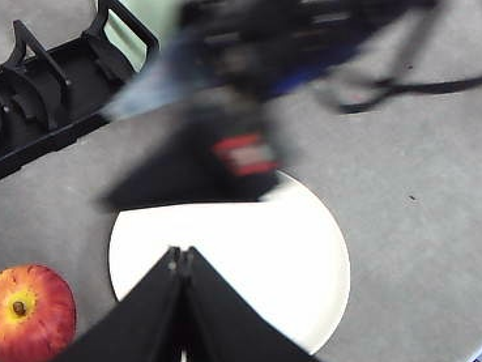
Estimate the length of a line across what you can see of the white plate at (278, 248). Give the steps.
Physical size ≈ 20.0 cm
Edges: (120, 213), (349, 277)
Apparent size = √((349 − 120)² + (277 − 213)²) = 238 px
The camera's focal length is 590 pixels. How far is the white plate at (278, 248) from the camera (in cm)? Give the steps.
Depth = focal length × physical size / apparent size = 590 × 20.0 / 238 = 49.6 cm
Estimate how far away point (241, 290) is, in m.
0.494
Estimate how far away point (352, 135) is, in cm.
62.0
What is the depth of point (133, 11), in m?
0.647
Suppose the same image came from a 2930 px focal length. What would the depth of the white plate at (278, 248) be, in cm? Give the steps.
Depth = focal length × physical size / apparent size = 2930 × 20.0 / 238 = 246.2 cm
